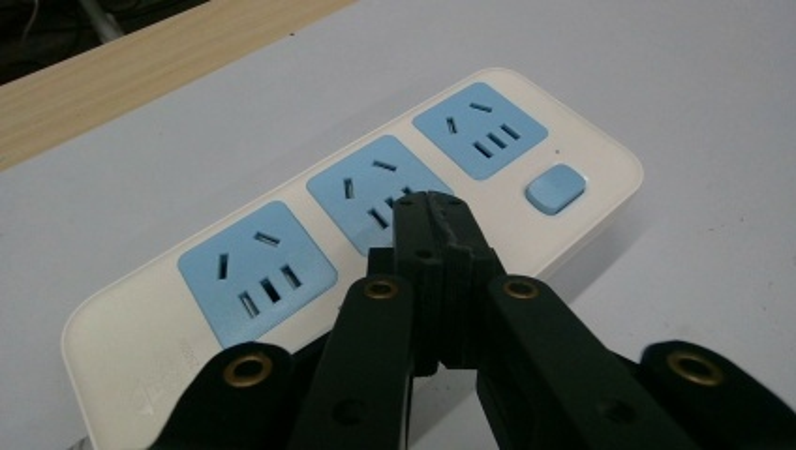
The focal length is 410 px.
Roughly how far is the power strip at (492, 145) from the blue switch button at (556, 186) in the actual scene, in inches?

1.0 in.

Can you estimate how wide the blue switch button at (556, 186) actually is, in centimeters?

1.2 cm.

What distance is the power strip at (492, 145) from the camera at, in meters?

0.133 m.

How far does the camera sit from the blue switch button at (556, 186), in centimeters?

12.3 cm.

